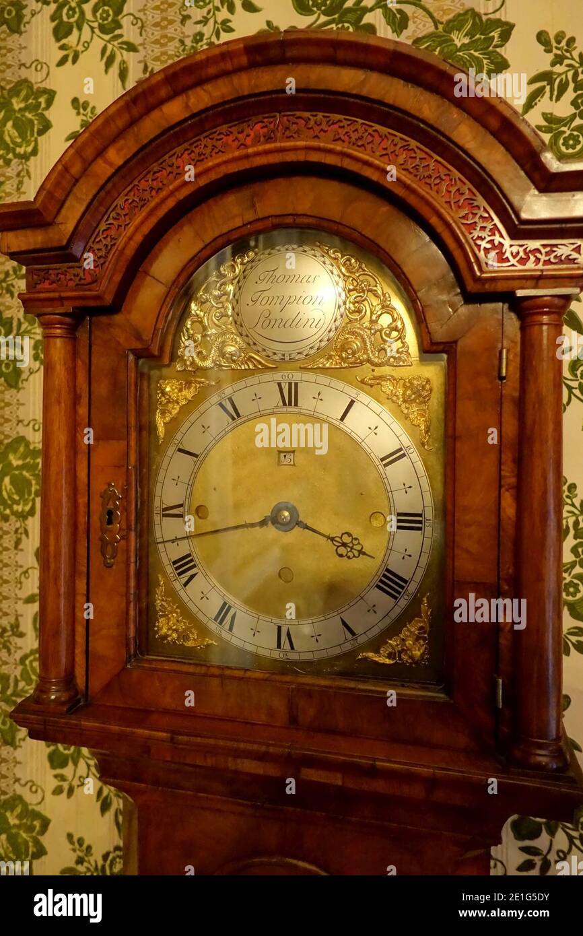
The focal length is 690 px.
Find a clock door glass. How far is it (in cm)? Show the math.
Position in the image: (297, 470)
Edges: (290, 230), (301, 672)
Apparent span = √((301 − 290)² + (672 − 230)²) = 442 px
Physical span ≈ 45.3 cm
Distance = focal length × physical span / apparent span = 690 × 45.3 / 442 = 70.7 cm
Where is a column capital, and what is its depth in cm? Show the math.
Position in the image: (541, 307)
Edges: (513, 309), (570, 304)
Apparent span = √((570 − 513)² + (309 − 304)²) = 57 px
Physical span ≈ 5.2 cm
Distance = focal length × physical span / apparent span = 690 × 5.2 / 57 = 62.9 cm
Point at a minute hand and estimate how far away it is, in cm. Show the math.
Position in the image: (218, 530)
Edges: (157, 542), (270, 520)
Apparent span = √((270 − 157)² + (542 − 520)²) = 115 px
Physical span ≈ 12.0 cm
Distance = focal length × physical span / apparent span = 690 × 12.0 / 115 = 72.0 cm
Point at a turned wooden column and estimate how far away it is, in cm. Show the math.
Position in the image: (542, 537)
Edges: (542, 297), (542, 768)
Apparent span = 768 − 297 = 471 px
Physical span ≈ 42.7 cm
Distance = focal length × physical span / apparent span = 690 × 42.7 / 471 = 62.6 cm
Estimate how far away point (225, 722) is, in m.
0.691
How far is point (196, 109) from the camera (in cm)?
67.7
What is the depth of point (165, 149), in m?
0.700
